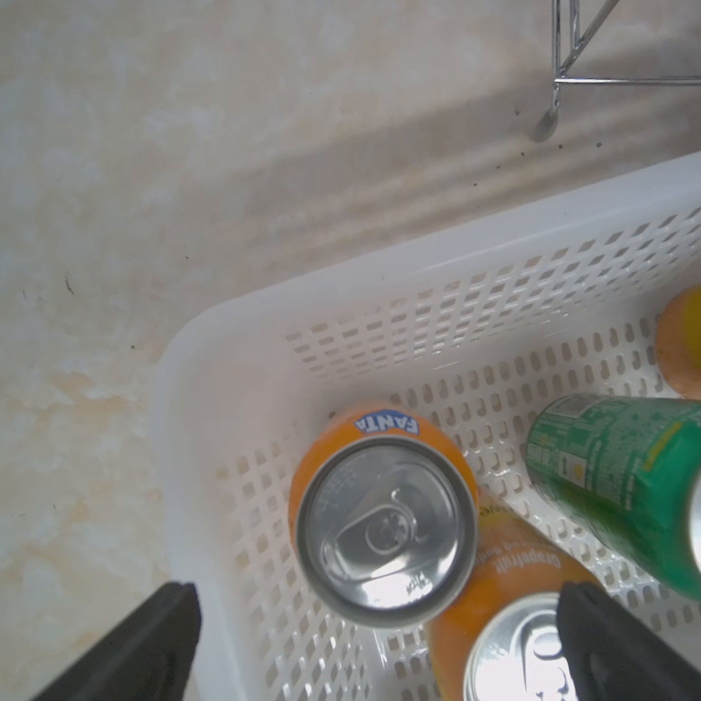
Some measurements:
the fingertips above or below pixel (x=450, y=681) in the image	Above.
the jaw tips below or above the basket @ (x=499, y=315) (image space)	Below.
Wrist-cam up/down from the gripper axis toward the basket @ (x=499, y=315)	Up.
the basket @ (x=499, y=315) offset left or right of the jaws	6 cm right.
